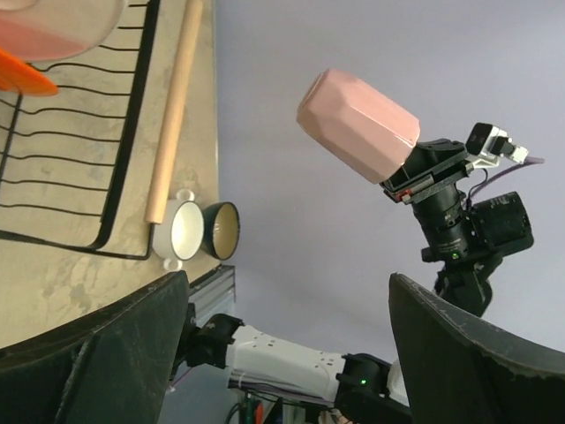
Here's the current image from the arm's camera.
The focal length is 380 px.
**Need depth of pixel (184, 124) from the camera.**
The range from the camera to pixel (184, 124) is 75.7 centimeters.

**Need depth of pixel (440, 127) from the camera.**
The range from the camera to pixel (440, 127) is 77.2 centimeters.

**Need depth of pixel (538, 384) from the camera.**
The range from the camera to pixel (538, 384) is 5.1 centimeters.

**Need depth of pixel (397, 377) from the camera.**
The range from the camera to pixel (397, 377) is 57.8 centimeters.

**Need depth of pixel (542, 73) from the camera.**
The range from the camera to pixel (542, 73) is 69.4 centimeters.

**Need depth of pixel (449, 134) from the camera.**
The range from the camera to pixel (449, 134) is 76.7 centimeters.

